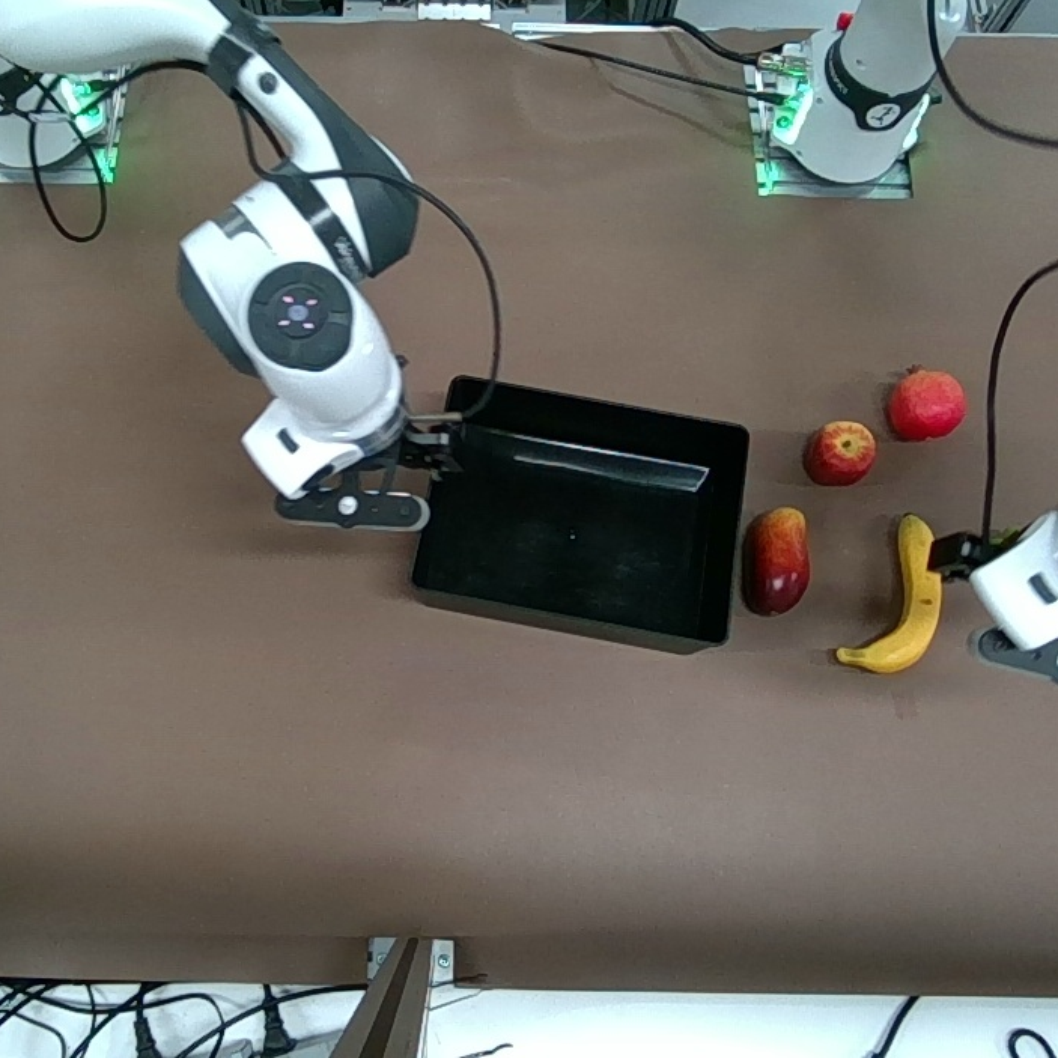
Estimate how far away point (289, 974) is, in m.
0.957
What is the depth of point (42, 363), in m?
1.175
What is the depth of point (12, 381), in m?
1.166
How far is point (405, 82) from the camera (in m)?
1.296
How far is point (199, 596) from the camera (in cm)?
108.3
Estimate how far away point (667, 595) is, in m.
1.078
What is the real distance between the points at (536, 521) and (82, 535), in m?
0.512
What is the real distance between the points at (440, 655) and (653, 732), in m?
0.239
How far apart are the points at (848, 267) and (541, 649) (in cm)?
62.1
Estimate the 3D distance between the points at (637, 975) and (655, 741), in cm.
22.8
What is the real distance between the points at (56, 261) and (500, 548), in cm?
65.8
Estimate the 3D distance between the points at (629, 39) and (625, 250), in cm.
33.3
